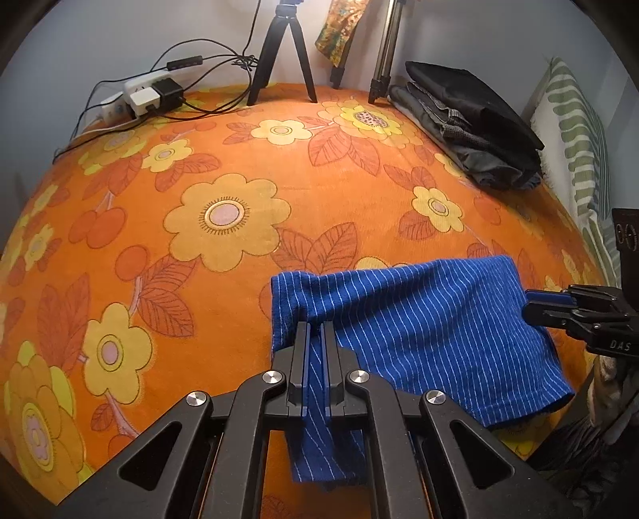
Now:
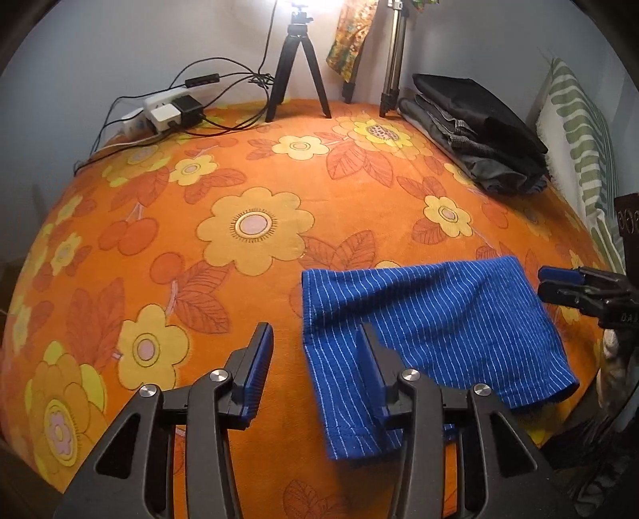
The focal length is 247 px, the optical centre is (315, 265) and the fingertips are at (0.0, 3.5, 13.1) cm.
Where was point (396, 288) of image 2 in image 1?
[378, 292]
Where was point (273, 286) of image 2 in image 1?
[242, 284]
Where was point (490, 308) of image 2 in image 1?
[484, 312]
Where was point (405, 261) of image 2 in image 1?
[391, 258]
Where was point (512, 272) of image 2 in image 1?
[507, 273]
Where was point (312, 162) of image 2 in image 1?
[293, 148]
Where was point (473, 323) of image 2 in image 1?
[464, 329]
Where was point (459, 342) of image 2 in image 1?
[448, 351]
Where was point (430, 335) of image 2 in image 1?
[416, 343]
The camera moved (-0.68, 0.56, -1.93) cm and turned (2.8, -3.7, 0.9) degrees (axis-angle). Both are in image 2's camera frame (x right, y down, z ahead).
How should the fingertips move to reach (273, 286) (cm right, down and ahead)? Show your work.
In image 1: (242, 284)
Lens distortion: too large to triangulate
Depth ≈ 17.6 cm
Right of the camera = (x - centre x) × depth / focal length = (273 - 315) × 17.6 / 247 = -3.0 cm
Down from the camera = (y - centre y) × depth / focal length = (286 - 265) × 17.6 / 247 = 1.5 cm
From the fingertips = (right, down, depth) - fingertips = (-3.0, 1.5, 17.6) - (0.0, 3.5, 13.1) = (-3.0, -2.0, 4.5) cm
Between the fingers? no
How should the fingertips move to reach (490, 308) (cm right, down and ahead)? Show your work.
In image 1: (484, 312)
Lens distortion: too large to triangulate
Depth ≈ 14.6 cm
Right of the camera ≈ 12.9 cm
Down from the camera ≈ 3.1 cm
From the fingertips = (right, down, depth) - fingertips = (12.9, 3.1, 14.6) - (0.0, 3.5, 13.1) = (12.9, -0.4, 1.5) cm
Between the fingers? no
